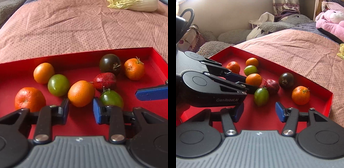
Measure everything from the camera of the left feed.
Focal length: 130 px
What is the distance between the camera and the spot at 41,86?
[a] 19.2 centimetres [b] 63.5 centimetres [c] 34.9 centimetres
[a] 19.2 centimetres
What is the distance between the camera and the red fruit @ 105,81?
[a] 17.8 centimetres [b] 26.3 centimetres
[a] 17.8 centimetres
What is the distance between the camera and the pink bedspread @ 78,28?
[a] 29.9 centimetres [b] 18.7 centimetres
[a] 29.9 centimetres
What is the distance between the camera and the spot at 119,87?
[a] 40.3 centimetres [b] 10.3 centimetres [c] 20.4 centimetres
[c] 20.4 centimetres
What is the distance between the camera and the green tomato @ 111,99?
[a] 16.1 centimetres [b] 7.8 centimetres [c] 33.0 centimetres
[a] 16.1 centimetres
